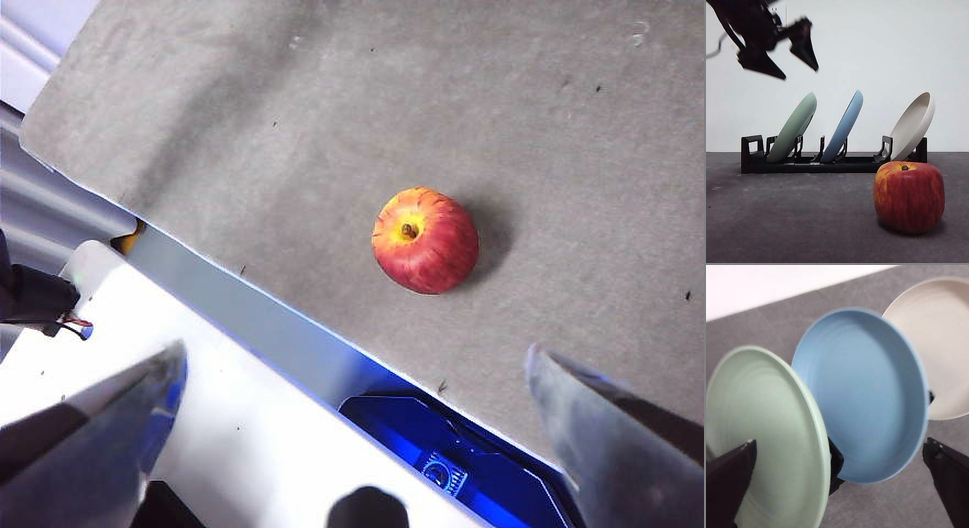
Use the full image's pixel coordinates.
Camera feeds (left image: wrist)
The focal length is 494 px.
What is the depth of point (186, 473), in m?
0.408
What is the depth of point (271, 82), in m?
0.536
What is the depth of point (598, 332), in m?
0.315
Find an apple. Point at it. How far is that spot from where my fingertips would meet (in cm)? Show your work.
Where the fingertips would meet: pixel (360, 358), depth ~ 13.4 cm
Apple: pixel (425, 240), depth ~ 32.0 cm
Ahead = object depth - fingertip depth = 32.0 - 13.4 = 18.6 cm
Right of the fingertips ~ 4.2 cm
Down from the fingertips ~ -4.0 cm
Straight-line distance = sqrt(ahead**2 + right**2 + down**2) = sqrt(18.6**2 + 4.2**2 + (-4.0)**2) = 19.5 cm
